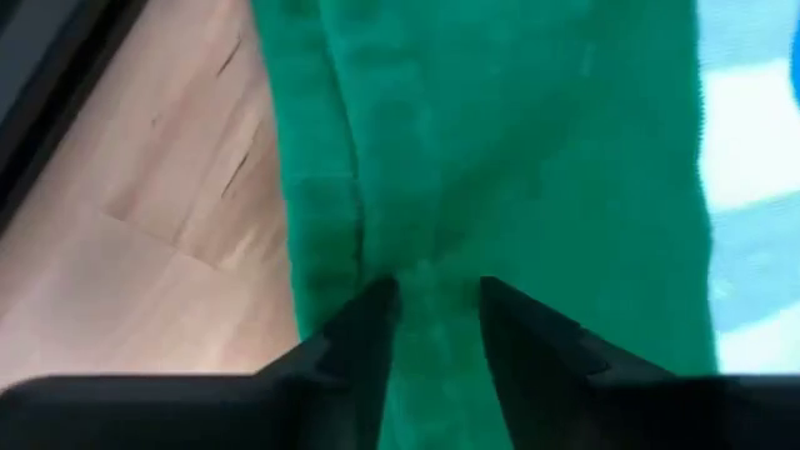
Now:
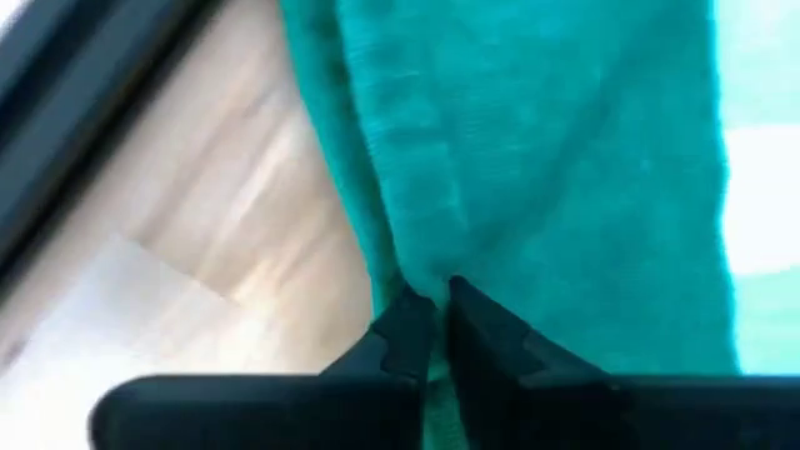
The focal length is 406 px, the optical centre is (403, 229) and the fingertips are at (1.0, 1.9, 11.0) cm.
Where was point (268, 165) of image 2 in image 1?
[247, 126]
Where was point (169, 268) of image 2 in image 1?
[149, 238]
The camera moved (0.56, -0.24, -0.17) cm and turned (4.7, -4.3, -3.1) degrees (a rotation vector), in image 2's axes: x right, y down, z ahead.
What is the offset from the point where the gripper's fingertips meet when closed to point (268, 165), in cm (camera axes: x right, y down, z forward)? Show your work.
In image 1: (247, 126)
Lens distortion: small
Without the rotation = (247, 126) rotated by (-4.7, 4.3, 3.1) degrees = (288, 156)
Shift in x = 288 − 268 = 20 px
Pixels from centre = 288 − 403 = -115 px
Depth = (focal length × move right − pixels from centre × move ahead) / shift = (406 × 0.56 − (-115) × (-0.17)) / 20 = (227.36 − 19.55) / 20 = 207.81 / 20 = 10.4 cm
Right of the camera = (x − centre x) × depth / focal length = (268 − 403) × 10.4 / 406 = -3.5 cm
Down from the camera = (y − centre y) × depth / focal length = (165 − 229) × 10.4 / 406 = -1.6 cm
From the fingertips = (right, down, depth) − fingertips = (-3.5, -1.6, 10.4) − (1.0, 1.9, 11.0) = (-4.5, -3.5, -0.6) cm
Between the fingers? no
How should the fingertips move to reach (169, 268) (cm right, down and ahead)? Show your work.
In image 1: (149, 238)
Lens distortion: small
Without the rotation = (149, 238) rotated by (-4.7, 4.3, 3.1) degrees = (188, 258)
Shift in x = 188 − 169 = 19 px
Pixels from centre = 188 − 403 = -215 px
Depth = (focal length × move right − pixels from centre × move ahead) / shift = (406 × 0.56 − (-215) × (-0.17)) / 19 = (227.36 − 36.55) / 19 = 190.81 / 19 = 10.0 cm
Right of the camera = (x − centre x) × depth / focal length = (169 − 403) × 10.0 / 406 = -5.8 cm
Down from the camera = (y − centre y) × depth / focal length = (268 − 229) × 10.0 / 406 = 1.0 cm
From the fingertips = (right, down, depth) − fingertips = (-5.8, 1.0, 10.0) − (1.0, 1.9, 11.0) = (-6.8, -0.9, -1.0) cm
Between the fingers? no
